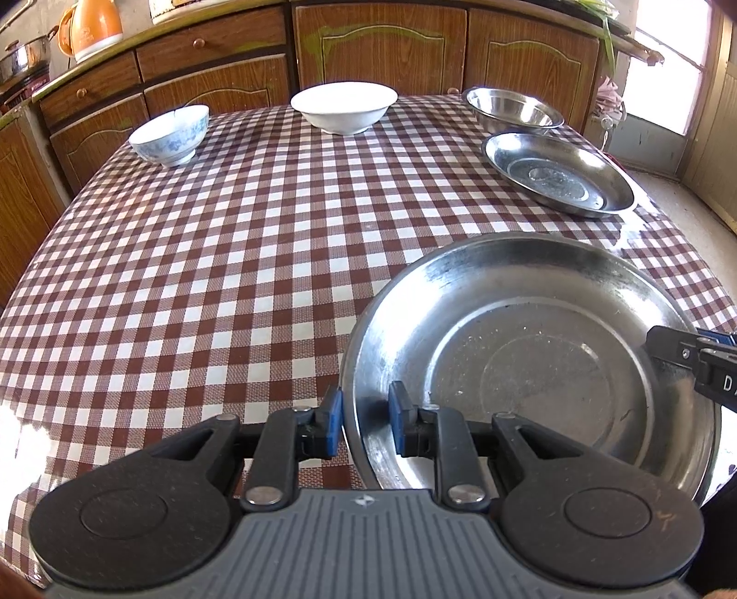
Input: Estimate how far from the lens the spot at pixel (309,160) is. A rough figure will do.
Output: 40 centimetres.
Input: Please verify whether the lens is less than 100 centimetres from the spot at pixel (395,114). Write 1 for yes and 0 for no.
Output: 1
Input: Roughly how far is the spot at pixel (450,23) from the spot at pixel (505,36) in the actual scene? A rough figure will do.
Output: 14 centimetres.
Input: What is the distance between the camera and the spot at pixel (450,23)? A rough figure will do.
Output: 53 centimetres.
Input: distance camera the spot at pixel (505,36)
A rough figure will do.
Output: 54 centimetres.
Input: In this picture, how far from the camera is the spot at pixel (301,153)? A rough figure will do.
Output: 41 centimetres.
